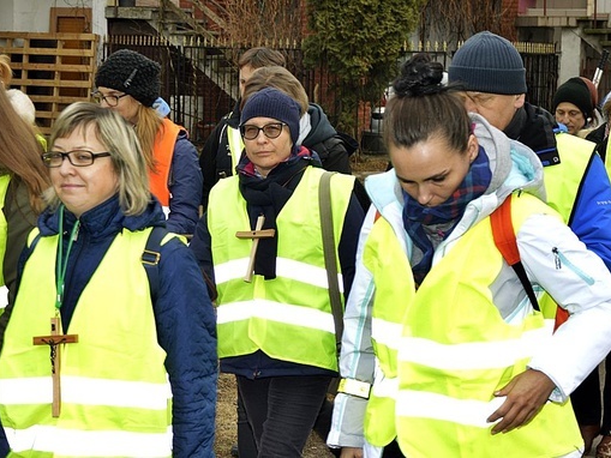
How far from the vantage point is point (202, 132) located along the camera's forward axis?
2122cm

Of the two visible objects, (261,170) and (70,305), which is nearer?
(70,305)

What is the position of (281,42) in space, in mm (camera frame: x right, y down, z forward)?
(-385, -3002, 20279)

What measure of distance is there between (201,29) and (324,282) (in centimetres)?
1786

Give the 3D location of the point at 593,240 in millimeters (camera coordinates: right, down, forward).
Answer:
(1000, 40, 4337)

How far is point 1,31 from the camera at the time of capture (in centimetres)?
2106

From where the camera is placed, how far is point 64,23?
72.8 ft

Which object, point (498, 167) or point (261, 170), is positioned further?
point (261, 170)

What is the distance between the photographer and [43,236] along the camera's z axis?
159 inches

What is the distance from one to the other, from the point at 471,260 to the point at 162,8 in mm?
19763

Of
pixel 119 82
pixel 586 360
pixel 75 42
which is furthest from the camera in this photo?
pixel 75 42

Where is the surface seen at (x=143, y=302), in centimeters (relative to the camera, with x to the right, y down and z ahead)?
(-49, 22, 384)

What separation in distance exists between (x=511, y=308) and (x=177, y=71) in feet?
57.0

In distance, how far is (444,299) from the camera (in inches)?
140

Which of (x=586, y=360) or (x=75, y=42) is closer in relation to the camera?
(x=586, y=360)

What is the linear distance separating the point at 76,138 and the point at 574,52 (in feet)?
71.7

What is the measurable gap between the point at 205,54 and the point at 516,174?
17801 mm

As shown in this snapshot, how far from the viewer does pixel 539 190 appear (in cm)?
378

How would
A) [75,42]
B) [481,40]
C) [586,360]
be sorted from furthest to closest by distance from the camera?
[75,42] → [481,40] → [586,360]

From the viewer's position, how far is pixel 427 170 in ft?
11.7

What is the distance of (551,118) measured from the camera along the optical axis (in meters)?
4.71

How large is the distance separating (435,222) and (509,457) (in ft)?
2.33

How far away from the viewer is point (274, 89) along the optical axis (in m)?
5.47
